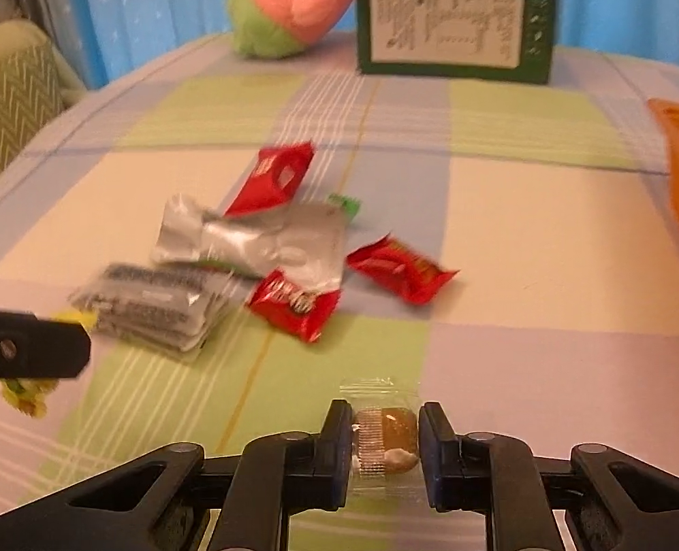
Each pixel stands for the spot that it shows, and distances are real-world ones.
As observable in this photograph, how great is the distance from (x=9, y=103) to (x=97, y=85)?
38.0cm

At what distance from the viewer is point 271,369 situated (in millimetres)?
223

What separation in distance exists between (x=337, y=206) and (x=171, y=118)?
0.279m

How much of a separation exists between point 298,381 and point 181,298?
68mm

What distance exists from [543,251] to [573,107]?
0.248 metres

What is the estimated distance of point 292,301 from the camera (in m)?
0.231

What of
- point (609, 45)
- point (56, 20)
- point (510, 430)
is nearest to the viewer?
point (510, 430)

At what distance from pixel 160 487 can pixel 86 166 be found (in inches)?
16.07

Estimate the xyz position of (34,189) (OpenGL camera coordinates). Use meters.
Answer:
(-0.269, 0.077, -0.387)

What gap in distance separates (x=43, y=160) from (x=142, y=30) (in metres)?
0.915

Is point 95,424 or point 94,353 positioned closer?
point 95,424

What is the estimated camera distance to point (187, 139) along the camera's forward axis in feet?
1.385

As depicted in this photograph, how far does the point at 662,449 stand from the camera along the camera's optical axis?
0.553 feet

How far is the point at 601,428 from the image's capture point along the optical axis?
18.2 cm

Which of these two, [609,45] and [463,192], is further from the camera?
[609,45]

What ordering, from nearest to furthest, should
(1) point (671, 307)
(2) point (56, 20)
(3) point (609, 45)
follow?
(1) point (671, 307)
(3) point (609, 45)
(2) point (56, 20)

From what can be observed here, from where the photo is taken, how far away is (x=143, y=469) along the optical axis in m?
0.082

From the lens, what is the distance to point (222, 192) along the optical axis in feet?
1.135

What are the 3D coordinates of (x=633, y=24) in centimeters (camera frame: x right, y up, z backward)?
(47.5, 42.5, -67.2)

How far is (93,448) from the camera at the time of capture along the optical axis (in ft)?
0.633

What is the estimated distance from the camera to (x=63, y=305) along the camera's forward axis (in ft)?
0.875

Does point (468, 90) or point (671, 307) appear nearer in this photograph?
point (671, 307)

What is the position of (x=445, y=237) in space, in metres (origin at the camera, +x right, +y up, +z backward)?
(0.060, 0.022, -0.288)
